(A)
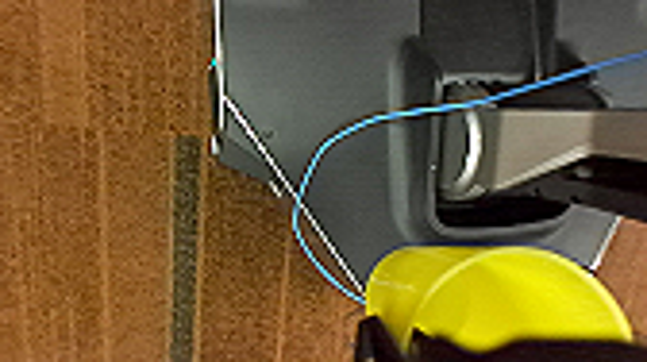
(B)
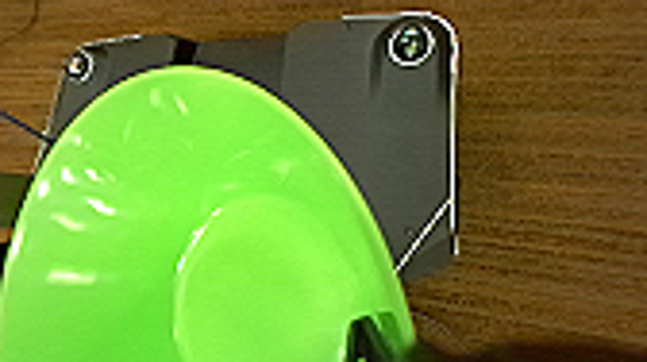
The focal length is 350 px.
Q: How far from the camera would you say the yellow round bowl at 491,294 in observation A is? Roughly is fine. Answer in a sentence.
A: The camera is separated from the yellow round bowl at 491,294 in observation A by 18 cm.
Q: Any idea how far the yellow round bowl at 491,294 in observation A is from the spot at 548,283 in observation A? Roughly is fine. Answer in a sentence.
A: A straight line from the yellow round bowl at 491,294 in observation A to the spot at 548,283 in observation A would be 3 cm long.
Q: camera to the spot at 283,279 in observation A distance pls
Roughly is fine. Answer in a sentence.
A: The estimated depth of the spot at 283,279 in observation A from the camera is 75 cm.
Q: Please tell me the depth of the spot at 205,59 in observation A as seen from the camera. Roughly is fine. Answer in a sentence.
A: The spot at 205,59 in observation A sits 63 cm from the camera.
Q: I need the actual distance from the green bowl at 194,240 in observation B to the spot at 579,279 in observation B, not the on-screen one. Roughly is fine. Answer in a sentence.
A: The 3D distance between the green bowl at 194,240 in observation B and the spot at 579,279 in observation B comes to 64 cm.
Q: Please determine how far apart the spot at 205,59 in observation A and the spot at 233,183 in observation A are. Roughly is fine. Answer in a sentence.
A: distance from the spot at 205,59 in observation A to the spot at 233,183 in observation A is roughly 23 cm
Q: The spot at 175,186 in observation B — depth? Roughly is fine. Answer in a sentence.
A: The z-distance from the camera to the spot at 175,186 in observation B is 18 cm.
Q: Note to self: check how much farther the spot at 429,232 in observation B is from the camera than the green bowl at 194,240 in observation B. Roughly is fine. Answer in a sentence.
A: The spot at 429,232 in observation B is farther from the camera than the green bowl at 194,240 in observation B by 20 cm.
